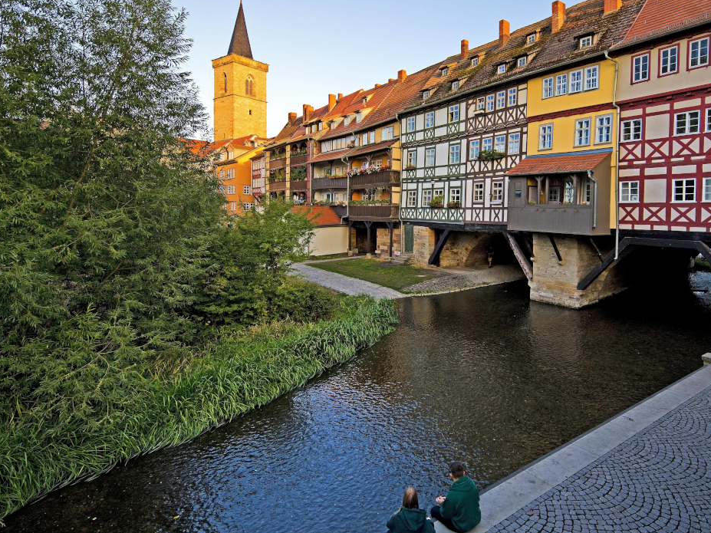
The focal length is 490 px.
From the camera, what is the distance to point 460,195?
23207mm

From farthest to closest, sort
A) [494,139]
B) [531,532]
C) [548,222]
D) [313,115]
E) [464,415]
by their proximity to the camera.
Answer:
[313,115] → [494,139] → [548,222] → [464,415] → [531,532]

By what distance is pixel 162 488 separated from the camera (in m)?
7.49

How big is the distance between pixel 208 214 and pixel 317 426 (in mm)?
6143

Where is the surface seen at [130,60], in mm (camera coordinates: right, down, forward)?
(-4219, -3890, 9512)

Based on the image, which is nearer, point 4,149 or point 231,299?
point 4,149

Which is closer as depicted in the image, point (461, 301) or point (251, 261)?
point (251, 261)

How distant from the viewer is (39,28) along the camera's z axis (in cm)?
877

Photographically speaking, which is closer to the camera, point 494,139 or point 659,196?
point 659,196

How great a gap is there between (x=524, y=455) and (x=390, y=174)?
73.4ft

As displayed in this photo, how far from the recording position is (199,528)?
648cm

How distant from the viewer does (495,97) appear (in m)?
20.7

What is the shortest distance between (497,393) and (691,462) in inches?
168

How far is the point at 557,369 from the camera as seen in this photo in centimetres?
1190

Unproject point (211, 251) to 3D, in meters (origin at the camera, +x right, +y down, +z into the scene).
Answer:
(-4.32, -0.43, 14.95)

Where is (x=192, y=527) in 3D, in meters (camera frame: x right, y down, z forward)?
(-2.14, 3.46, 6.52)

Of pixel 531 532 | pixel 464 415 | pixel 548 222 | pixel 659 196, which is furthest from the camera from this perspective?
pixel 548 222

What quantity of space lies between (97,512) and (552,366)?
397 inches

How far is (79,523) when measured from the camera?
6.68 metres

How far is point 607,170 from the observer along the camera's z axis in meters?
16.1

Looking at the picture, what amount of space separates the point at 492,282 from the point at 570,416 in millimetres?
15453

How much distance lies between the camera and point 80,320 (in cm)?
823

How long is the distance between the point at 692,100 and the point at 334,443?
14124mm
